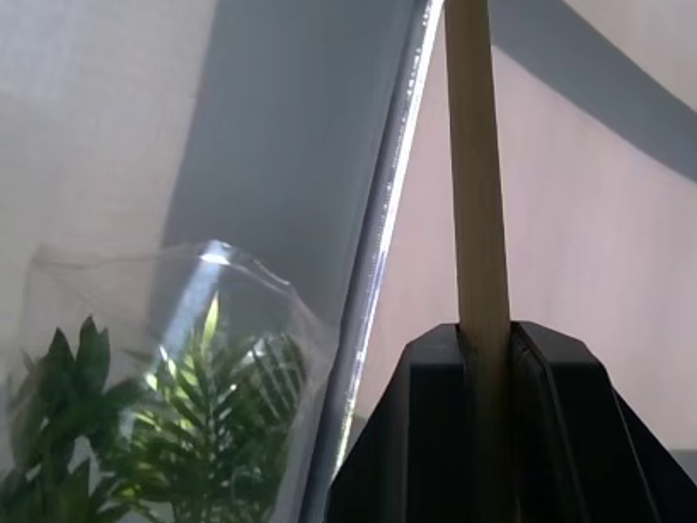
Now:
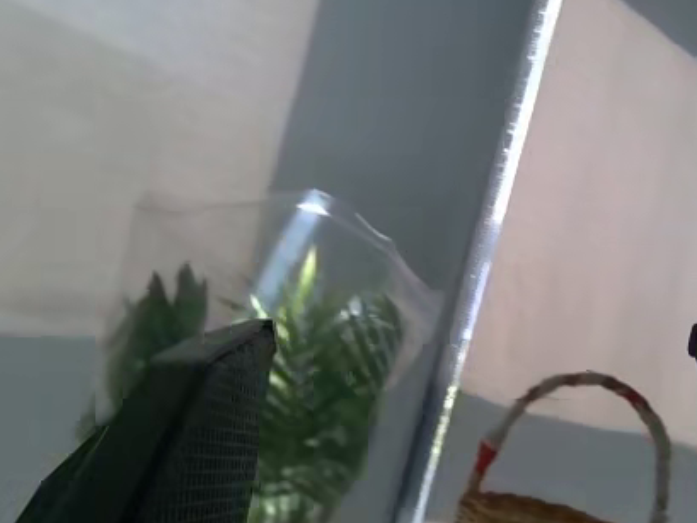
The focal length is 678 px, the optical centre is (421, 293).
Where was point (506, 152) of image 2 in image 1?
[389, 188]
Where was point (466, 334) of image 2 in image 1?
[359, 363]
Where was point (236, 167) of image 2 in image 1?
[124, 213]
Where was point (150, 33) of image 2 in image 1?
[30, 82]
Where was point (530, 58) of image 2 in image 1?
[408, 98]
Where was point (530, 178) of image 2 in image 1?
[414, 210]
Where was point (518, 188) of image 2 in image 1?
[403, 220]
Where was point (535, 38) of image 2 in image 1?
[412, 79]
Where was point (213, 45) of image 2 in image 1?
[97, 92]
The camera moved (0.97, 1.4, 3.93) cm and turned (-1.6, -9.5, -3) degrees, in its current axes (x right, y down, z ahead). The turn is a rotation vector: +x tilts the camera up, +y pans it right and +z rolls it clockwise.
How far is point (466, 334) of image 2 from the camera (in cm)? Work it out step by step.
In image 1: (359, 363)
Lens distortion: small
With the camera's turn undone = (359, 363) rotated by (1.6, 9.5, 3) degrees = (469, 343)
Parallax in y = 343 - 334 = 9 px, too small to triangulate
Estimated depth ≈ 92.1 cm
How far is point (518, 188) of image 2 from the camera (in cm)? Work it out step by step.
In image 1: (403, 220)
Lens distortion: small
With the camera's turn undone = (403, 220) rotated by (1.6, 9.5, 3) degrees = (521, 202)
Parallax in y = 202 - 188 = 14 px
Pixels from centre = 202 - 293 = -91 px
Depth = (focal length × move down - pixels from centre × move ahead) / parallax = (678 × 1.4 - (-91) × 3.93) / 14 = (949.2 - (-357.63)) / 14 = 1306.83 / 14 = 93.3 cm
